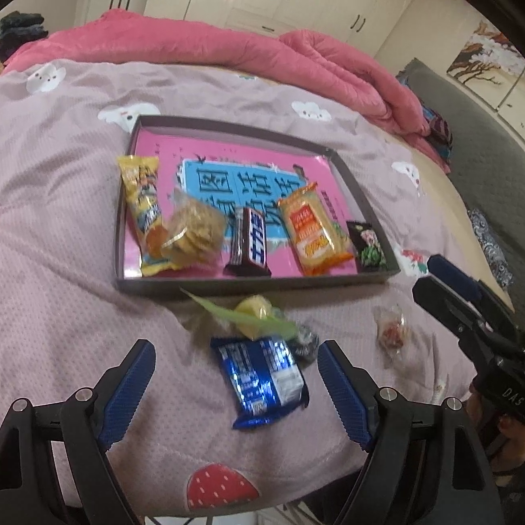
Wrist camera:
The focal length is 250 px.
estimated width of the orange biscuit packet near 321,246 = 47 millimeters
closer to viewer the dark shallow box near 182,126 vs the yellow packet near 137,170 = the yellow packet
